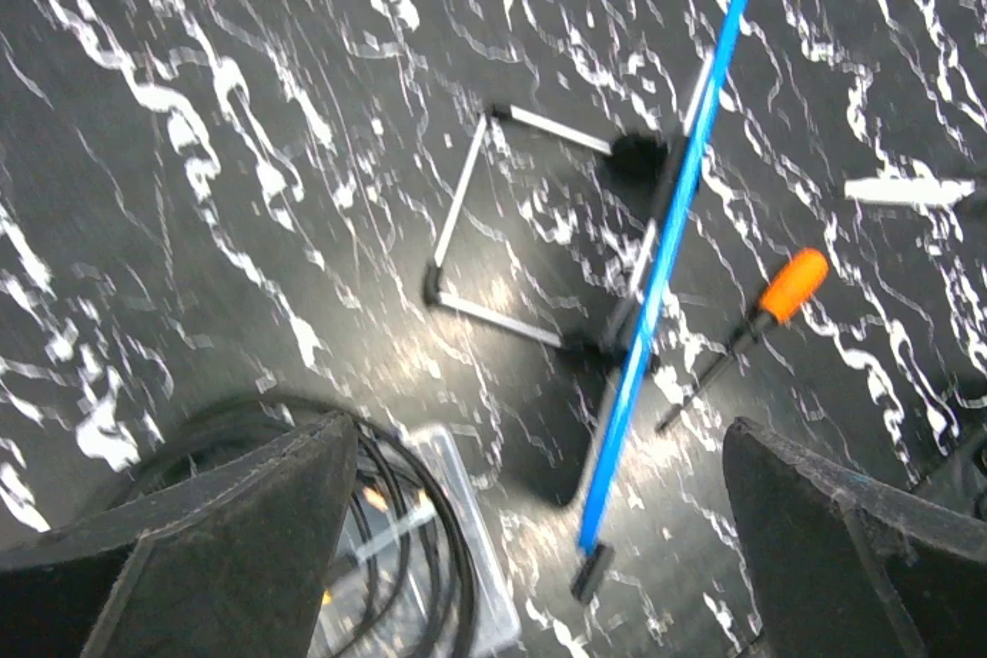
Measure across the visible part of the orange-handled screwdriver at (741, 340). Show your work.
Actual size ≈ 18.4 cm
Edge pixels: (657, 432), (822, 254)
Size in the image = √((822 − 657)² + (432 − 254)²) = 243 px
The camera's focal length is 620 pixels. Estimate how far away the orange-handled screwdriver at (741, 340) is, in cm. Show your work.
Distance from the camera = focal length × actual size ÷ size in the image = 620 × 18.4 ÷ 243 = 46.9 cm
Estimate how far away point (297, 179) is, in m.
0.409
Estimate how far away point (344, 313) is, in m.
0.403
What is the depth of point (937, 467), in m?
0.493
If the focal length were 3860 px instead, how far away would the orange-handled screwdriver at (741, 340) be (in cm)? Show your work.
Distance from the camera = focal length × actual size ÷ size in the image = 3860 × 18.4 ÷ 243 = 292.3 cm
